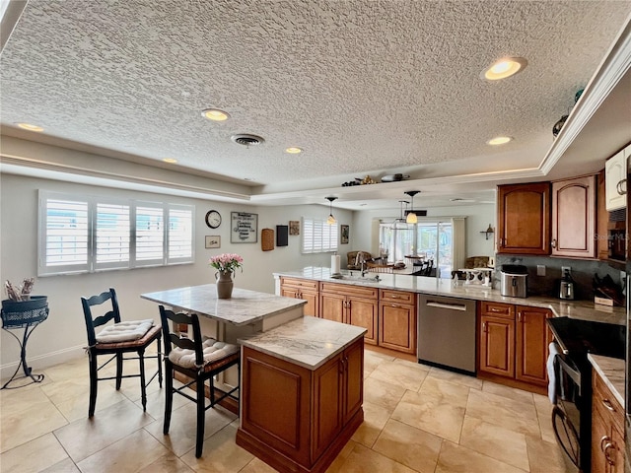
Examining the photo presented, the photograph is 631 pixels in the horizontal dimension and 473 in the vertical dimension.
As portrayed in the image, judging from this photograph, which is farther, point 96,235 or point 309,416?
point 96,235

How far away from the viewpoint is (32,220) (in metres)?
3.01

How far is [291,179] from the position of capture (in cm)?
429

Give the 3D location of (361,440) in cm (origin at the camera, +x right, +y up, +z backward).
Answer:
(35, -157, -209)

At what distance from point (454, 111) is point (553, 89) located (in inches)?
20.9

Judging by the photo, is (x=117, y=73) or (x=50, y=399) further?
(x=50, y=399)

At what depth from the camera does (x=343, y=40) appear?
1.22 metres

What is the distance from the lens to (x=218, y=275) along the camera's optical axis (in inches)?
109

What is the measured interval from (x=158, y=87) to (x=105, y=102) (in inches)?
20.6

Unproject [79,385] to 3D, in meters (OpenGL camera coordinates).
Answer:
(-2.41, -1.52, -2.77)

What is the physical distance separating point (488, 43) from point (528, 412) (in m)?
2.98

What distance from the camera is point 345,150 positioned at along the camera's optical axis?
111 inches

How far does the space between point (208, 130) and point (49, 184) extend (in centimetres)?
233

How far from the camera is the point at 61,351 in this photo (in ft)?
10.7

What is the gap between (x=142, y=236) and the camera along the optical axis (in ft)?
12.8

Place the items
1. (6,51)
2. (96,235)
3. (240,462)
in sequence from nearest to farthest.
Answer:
(6,51)
(240,462)
(96,235)

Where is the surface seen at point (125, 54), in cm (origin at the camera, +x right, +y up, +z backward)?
(-93, 89, -133)

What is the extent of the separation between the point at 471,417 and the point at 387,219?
255 inches

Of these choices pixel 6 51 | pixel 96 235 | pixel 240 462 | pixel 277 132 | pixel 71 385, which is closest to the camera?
pixel 6 51

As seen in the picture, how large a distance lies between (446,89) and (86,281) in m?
4.33

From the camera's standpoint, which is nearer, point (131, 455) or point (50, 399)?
point (131, 455)

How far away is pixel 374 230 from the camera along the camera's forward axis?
8586mm

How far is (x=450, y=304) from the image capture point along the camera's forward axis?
3135mm
